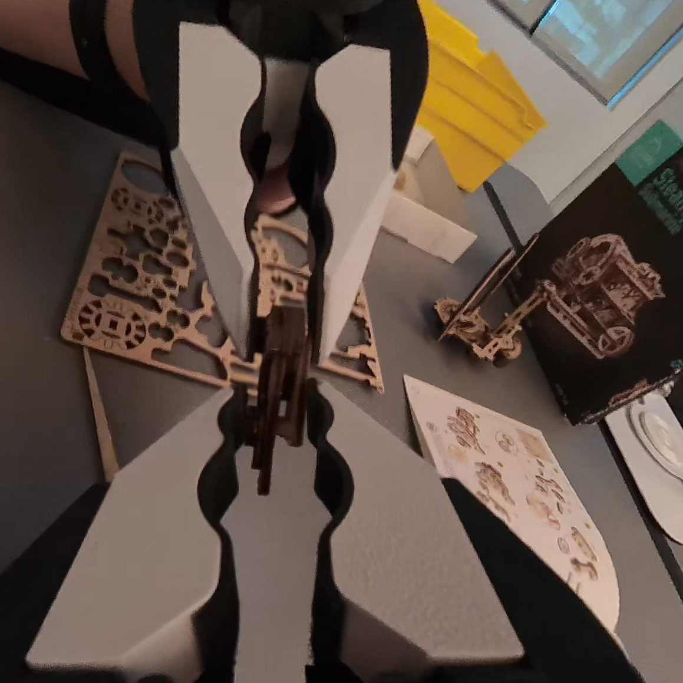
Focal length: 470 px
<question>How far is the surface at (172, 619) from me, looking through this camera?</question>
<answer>The camera is 5.9cm from the surface at (172, 619).</answer>
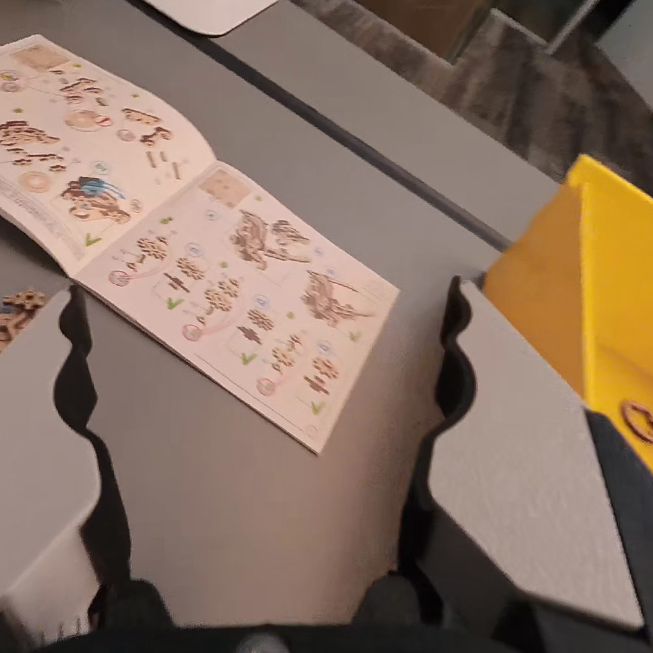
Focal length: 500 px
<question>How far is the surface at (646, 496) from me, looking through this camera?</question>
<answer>The camera is 7.8cm from the surface at (646, 496).</answer>
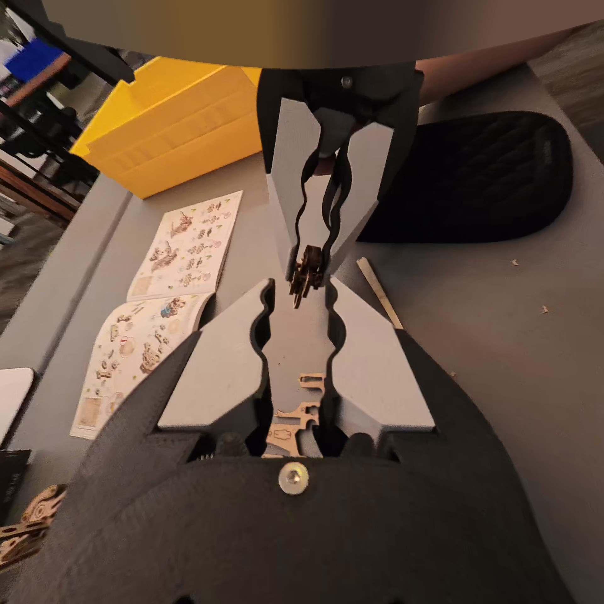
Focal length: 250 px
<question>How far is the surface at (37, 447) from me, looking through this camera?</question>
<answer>The camera is 26.8cm from the surface at (37, 447).</answer>
